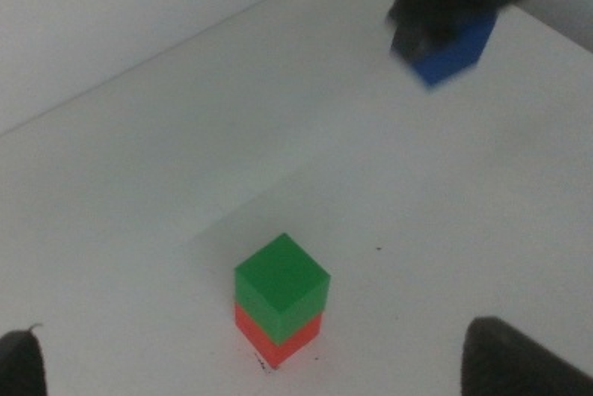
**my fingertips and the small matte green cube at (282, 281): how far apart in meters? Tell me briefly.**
The small matte green cube at (282, 281) is 0.369 meters away.

